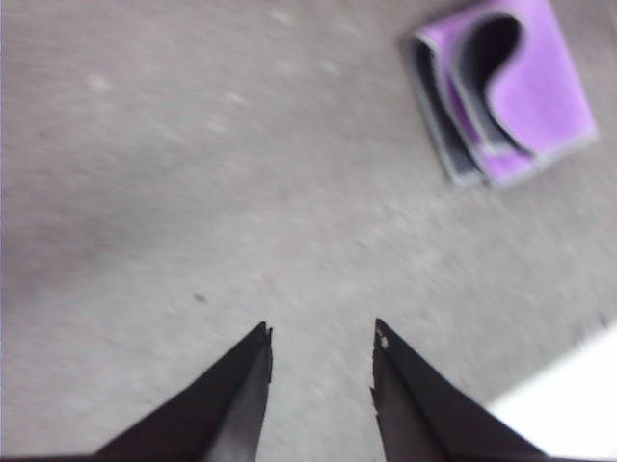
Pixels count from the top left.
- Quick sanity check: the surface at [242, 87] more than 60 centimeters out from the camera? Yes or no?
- No
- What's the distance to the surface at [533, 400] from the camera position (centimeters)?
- About 33.7 centimeters
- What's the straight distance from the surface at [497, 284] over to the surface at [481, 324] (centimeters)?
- About 3.4 centimeters
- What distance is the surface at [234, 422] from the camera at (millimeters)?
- About 86 millimeters
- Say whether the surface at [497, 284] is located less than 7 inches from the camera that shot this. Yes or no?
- No
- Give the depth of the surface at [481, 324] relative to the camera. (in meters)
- About 0.330 meters
